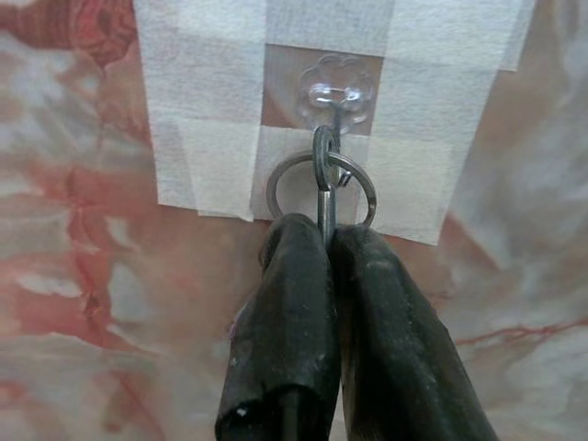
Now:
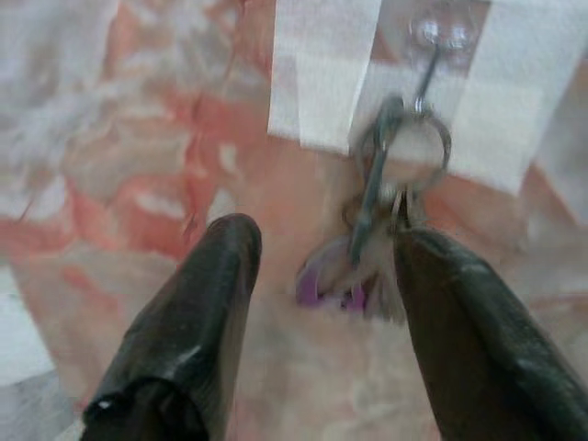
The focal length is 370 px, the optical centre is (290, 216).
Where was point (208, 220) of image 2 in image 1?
[109, 296]
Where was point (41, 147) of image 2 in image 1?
out of view
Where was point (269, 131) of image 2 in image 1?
[161, 201]
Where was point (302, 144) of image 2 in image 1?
[201, 212]
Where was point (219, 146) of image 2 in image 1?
[106, 220]
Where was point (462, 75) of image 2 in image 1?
[364, 133]
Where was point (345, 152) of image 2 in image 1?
[250, 218]
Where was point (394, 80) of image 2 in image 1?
[292, 141]
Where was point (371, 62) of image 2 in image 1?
[263, 124]
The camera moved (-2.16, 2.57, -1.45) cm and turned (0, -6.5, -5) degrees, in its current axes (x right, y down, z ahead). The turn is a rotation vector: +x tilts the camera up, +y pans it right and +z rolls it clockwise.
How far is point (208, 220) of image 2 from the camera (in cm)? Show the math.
In image 1: (109, 296)
Lens distortion: small
With the camera's turn undone = (109, 296) rotated by (0, 6.5, 5) degrees = (153, 279)
Parallax in y = 279 - 220 = 59 px
Pixels from centre = 279 - 216 = 63 px
Depth = (focal length * move down - pixels from centre * move ahead) / parallax = (370 * 2.57 - 63 * (-1.45)) / 59 = (950.9 - (-91.35)) / 59 = 1042.25 / 59 = 17.7 cm
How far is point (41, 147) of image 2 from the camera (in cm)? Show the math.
In image 1: out of view, so can't triangulate
Estimated depth: about 16.7 cm
